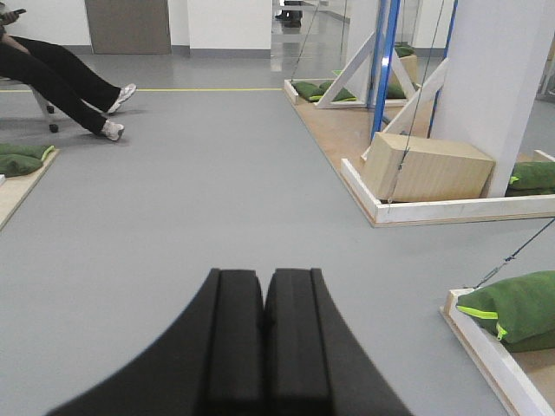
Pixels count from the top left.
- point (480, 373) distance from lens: 1.1 m
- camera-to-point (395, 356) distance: 1.2 m
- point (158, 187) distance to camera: 2.1 m
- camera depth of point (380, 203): 1.8 m
